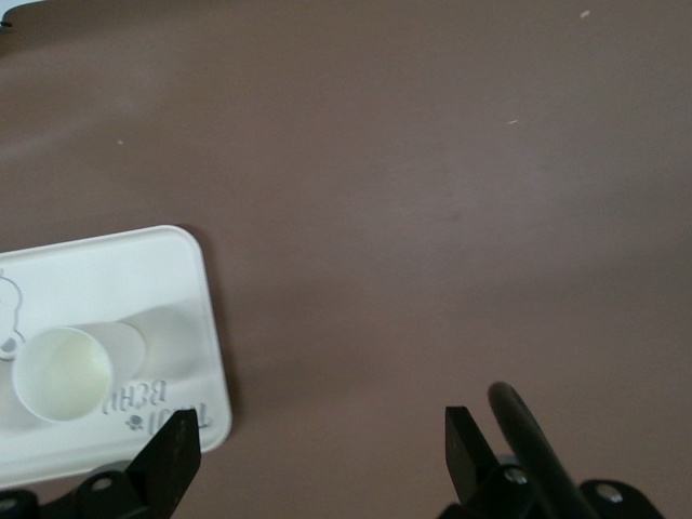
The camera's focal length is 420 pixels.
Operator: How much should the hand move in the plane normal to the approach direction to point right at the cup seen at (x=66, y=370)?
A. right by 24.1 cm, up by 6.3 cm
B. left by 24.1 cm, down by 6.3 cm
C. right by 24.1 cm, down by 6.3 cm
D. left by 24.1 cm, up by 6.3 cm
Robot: B.
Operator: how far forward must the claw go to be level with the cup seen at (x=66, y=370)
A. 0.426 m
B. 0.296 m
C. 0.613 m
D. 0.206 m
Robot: D.
